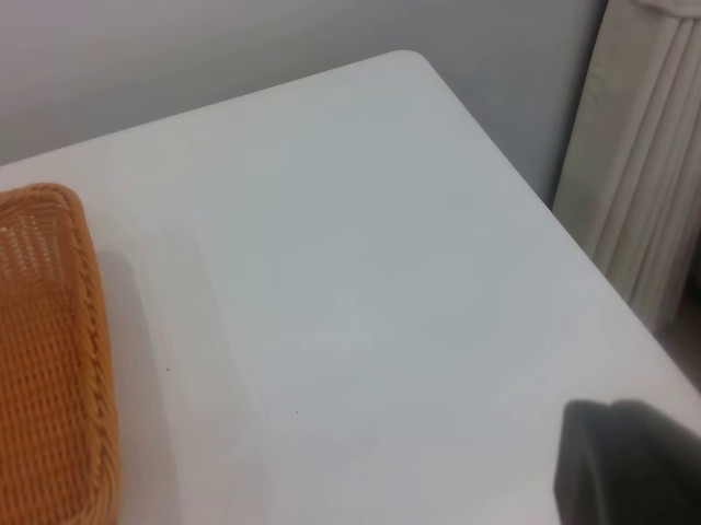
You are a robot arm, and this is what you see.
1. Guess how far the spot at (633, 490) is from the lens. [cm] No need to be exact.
Approximately 9 cm.
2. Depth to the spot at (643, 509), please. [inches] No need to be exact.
Its depth is about 3 in.
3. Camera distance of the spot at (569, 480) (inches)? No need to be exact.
I'd say 5 in.
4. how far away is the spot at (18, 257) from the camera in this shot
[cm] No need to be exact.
About 55 cm from the camera.
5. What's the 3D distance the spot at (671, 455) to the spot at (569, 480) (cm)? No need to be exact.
I get 2 cm.
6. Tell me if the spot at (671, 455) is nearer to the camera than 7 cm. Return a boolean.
false
